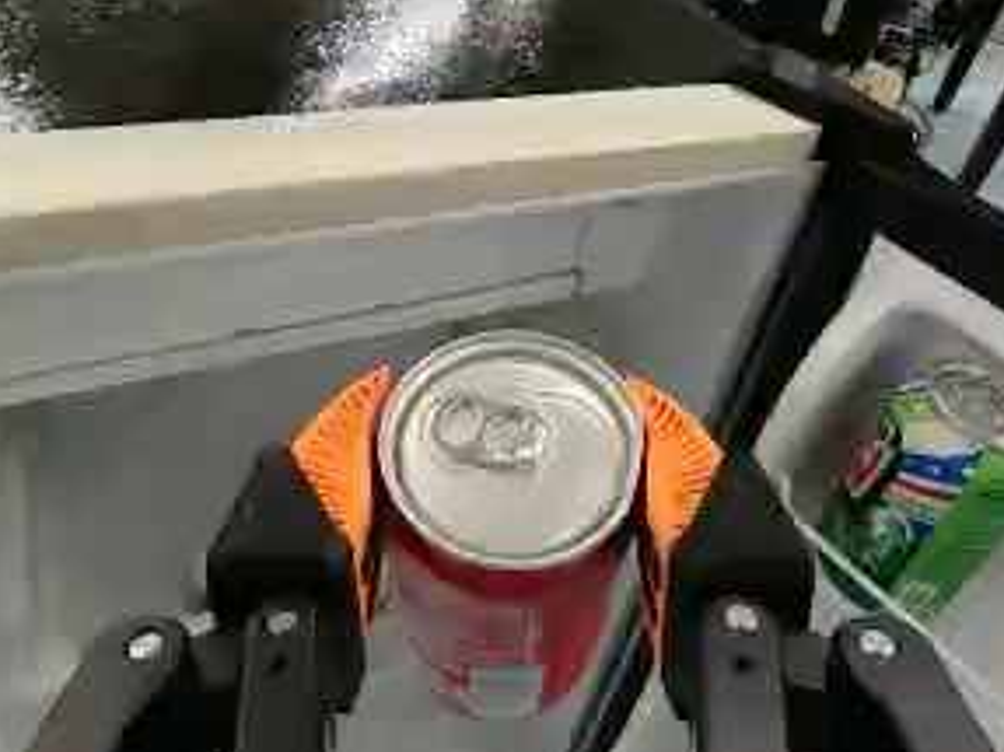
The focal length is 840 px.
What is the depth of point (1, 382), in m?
0.327
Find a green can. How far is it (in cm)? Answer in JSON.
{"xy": [956, 463], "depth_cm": 33.2}
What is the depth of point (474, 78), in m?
0.380
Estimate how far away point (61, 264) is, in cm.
26.9
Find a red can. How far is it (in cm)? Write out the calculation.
Location: (512, 428)
Opposite edges: (397, 524), (617, 524)
Span in the image = 617 - 397 = 220 px
True span ≈ 3.8 cm
Depth = focal length · true span / span in the image = 840 · 3.8 / 220 = 14.5 cm
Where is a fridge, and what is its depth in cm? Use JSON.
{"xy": [47, 190], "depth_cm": 26.6}
